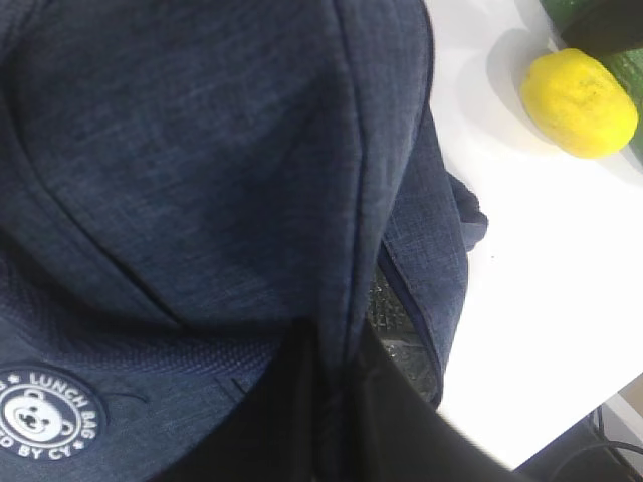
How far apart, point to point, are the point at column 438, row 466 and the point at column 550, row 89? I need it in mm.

About 281 mm.

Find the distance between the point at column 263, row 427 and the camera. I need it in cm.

About 7.4 cm.

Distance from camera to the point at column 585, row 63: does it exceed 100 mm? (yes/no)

Yes.

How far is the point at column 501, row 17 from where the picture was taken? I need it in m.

About 0.314 m.

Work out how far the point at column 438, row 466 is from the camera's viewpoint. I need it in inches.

About 2.5 in.

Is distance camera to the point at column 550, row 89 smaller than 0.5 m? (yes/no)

Yes.

